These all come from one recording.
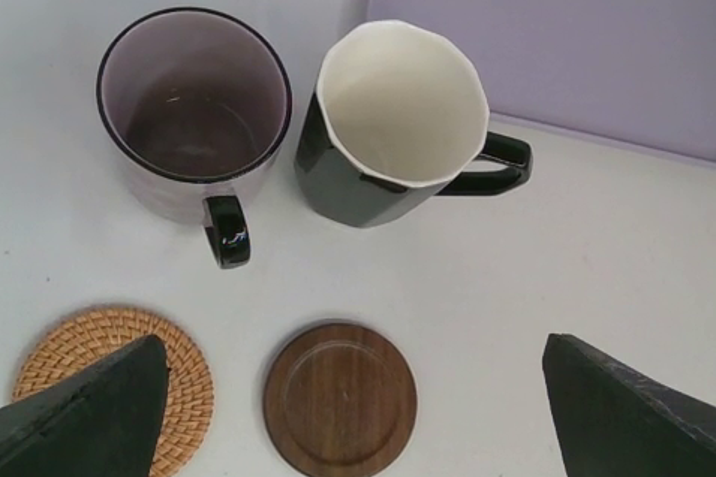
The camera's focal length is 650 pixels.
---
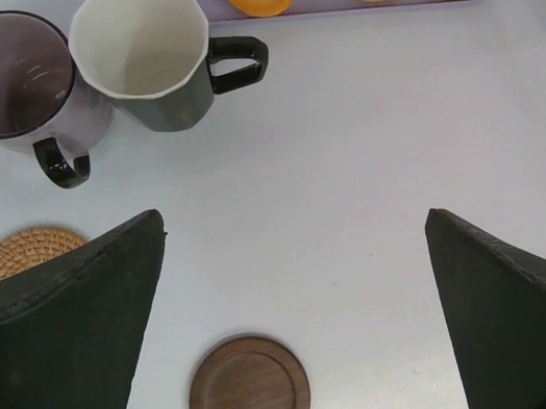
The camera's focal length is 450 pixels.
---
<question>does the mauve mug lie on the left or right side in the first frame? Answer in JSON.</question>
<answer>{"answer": "left"}</answer>
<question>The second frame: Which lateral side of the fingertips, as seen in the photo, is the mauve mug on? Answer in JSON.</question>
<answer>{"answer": "left"}</answer>
